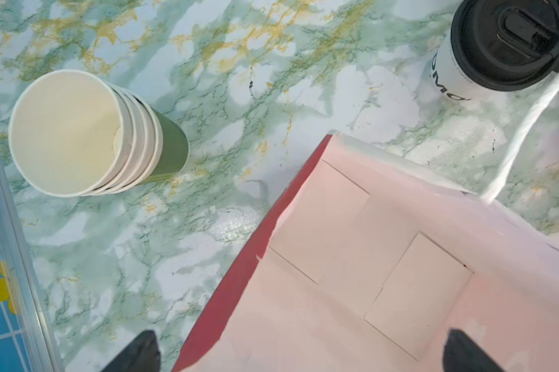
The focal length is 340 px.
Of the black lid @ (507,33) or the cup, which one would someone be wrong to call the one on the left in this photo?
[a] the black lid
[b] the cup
a
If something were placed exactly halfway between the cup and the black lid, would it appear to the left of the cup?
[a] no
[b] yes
a
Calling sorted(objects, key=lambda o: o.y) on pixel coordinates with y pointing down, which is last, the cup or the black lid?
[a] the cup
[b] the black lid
a
